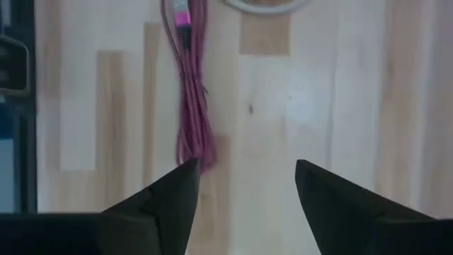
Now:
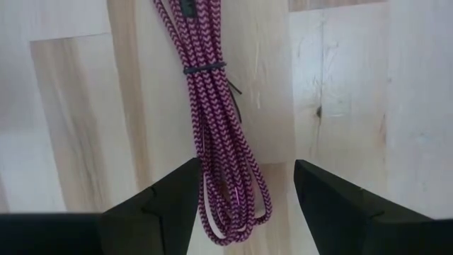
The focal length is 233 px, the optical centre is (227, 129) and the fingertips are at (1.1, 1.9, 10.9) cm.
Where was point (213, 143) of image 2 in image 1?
[190, 118]
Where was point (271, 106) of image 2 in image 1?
[225, 103]
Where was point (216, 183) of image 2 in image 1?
[189, 140]
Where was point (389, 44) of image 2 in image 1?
[289, 78]
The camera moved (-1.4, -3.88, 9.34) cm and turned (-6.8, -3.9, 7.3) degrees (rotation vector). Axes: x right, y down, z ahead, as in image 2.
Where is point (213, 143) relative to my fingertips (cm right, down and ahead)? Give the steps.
In image 1: (190, 118)
Lens distortion: small
Without the rotation = (190, 118) rotated by (6.8, 3.9, -7.3) degrees = (203, 94)
Parallax in y = 94 - 143 = -49 px
Pixels from centre = 94 - 129 = -35 px
Depth = (focal length * move down - pixels from centre * move ahead) / parallax = (233 * (-3.88) - (-35) * 9.34) / (-49) = (-904.04 - (-326.9)) / (-49) = -577.14 / (-49) = 11.8 cm
Right of the camera = (x - centre x) * depth / focal length = (213 - 227) * 11.8 / 233 = -0.7 cm
Down from the camera = (y - centre y) * depth / focal length = (143 - 129) * 11.8 / 233 = 0.7 cm
Offset = (right, down, depth) - fingertips = (-0.7, 0.7, 11.8) - (1.1, 1.9, 10.9) = (-1.8, -1.2, 0.9) cm
Between the fingers? maybe
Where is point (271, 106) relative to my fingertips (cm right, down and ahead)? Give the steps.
In image 1: (225, 103)
Lens distortion: small
Without the rotation = (225, 103) rotated by (6.8, 3.9, -7.3) degrees = (236, 74)
Parallax in x = 236 - 271 = -35 px
Pixels from centre = 236 - 227 = 9 px
Depth = (focal length * move right - pixels from centre * move ahead) / parallax = (233 * (-1.4) - 9 * 9.34) / (-35) = (-326.2 - 84.06) / (-35) = -410.26 / (-35) = 11.7 cm
Right of the camera = (x - centre x) * depth / focal length = (271 - 227) * 11.7 / 233 = 2.2 cm
Down from the camera = (y - centre y) * depth / focal length = (106 - 129) * 11.7 / 233 = -1.2 cm
Offset = (right, down, depth) - fingertips = (2.2, -1.2, 11.7) - (1.1, 1.9, 10.9) = (1.1, -3.1, 0.8) cm
Between the fingers? no
